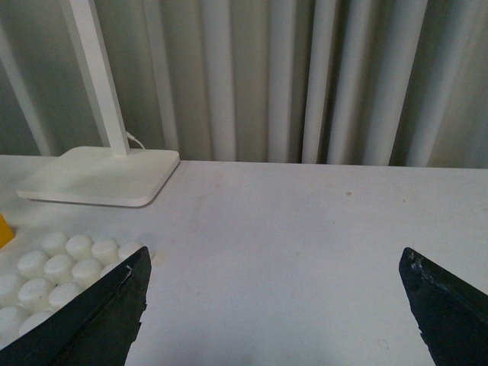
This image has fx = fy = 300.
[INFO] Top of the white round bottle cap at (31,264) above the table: 29 millimetres.
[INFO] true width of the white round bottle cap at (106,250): 25 millimetres.
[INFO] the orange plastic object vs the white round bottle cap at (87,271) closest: The white round bottle cap.
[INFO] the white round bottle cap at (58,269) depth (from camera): 286 millimetres.
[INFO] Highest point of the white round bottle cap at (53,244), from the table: 30 millimetres.
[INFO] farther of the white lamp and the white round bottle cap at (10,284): The white lamp.
